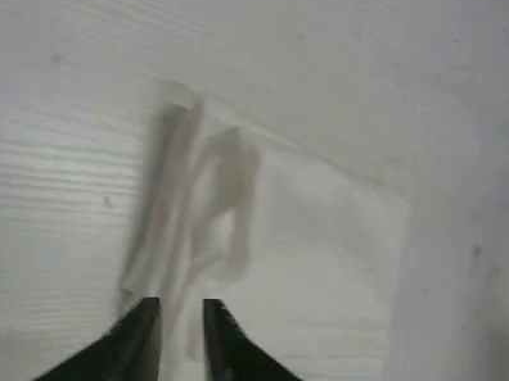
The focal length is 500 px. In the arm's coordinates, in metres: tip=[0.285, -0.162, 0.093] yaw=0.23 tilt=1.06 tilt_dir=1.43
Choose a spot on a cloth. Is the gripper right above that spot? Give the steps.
Cloth: pixel (260, 227)
Spot straight below the gripper: (81, 303)
Error right in the image ≈ 0.079 m
Error up in the image ≈ 0.035 m
Image right, in the arm's axes = (cos(yaw), sin(yaw)) = (cos(0.23), sin(0.23)) = (0.974, 0.228)
Image up, in the arm's axes = (-sin(yaw), cos(yaw)) = (-0.228, 0.974)
Move = error right * image right + error up * image up = 0.079 * (0.974, 0.228) + 0.035 * (-0.228, 0.974) = (0.069, 0.052) m
Goal = tip + move = (0.285, -0.162) + (0.069, 0.052) = (0.354, -0.110) m
Distance to move = sqrt(0.069^2 + 0.052^2) = 0.086 m
Lined up (within 0.02 m)? 0.086 >= 0.02, so no
